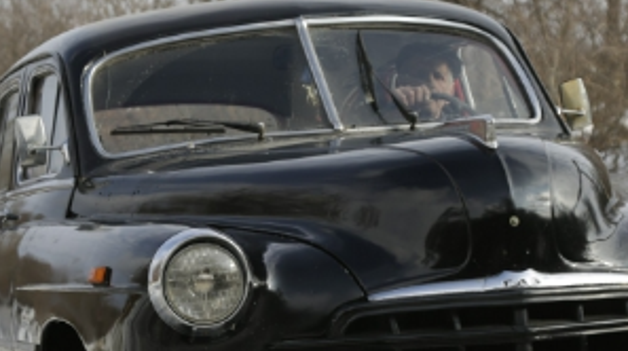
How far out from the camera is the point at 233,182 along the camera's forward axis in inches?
186

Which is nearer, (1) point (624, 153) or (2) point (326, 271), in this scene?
(2) point (326, 271)

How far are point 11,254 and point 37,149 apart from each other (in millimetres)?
429

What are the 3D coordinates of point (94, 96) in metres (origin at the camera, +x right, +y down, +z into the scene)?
(-0.77, -0.28, 5.66)

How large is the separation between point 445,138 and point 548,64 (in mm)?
18503

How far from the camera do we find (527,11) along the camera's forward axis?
26363 mm

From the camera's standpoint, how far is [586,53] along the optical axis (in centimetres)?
2277

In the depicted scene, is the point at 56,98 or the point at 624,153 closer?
the point at 56,98

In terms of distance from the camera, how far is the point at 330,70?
18.2 feet

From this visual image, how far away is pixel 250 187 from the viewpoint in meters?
4.67

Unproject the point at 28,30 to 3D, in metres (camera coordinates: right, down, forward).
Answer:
(-6.92, -3.51, 39.21)

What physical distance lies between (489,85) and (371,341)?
2075 mm

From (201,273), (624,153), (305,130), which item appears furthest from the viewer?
(624,153)

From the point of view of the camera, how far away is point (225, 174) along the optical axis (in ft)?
15.8

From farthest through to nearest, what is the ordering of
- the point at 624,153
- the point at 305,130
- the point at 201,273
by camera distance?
the point at 624,153 > the point at 305,130 > the point at 201,273

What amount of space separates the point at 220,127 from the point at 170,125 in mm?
181

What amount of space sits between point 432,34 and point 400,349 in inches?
81.4

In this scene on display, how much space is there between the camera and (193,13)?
5.80 m

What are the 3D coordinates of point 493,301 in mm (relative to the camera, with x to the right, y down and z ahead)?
(461, 323, 4149)

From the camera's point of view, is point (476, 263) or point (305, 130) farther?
point (305, 130)

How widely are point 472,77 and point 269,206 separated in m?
1.55

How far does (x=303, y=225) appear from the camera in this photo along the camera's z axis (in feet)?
14.5

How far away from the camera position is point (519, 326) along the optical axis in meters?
4.13
